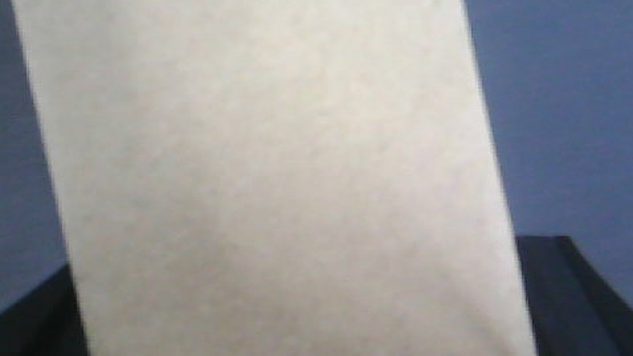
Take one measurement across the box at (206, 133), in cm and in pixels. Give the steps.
Physical span: about 5.4 cm
Edges: (49, 167), (476, 77)
Apparent span = sqrt((476 - 49)^2 + (167 - 77)^2) = 436 px
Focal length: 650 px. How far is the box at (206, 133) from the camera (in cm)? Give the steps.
Distance from the camera = focal length * physical span / apparent span = 650 * 5.4 / 436 = 8.1 cm
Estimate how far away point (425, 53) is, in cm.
8.2
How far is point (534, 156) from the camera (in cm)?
29.8
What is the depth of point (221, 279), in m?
0.079
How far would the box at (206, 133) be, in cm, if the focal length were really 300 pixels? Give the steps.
Distance from the camera = focal length * physical span / apparent span = 300 * 5.4 / 436 = 3.7 cm
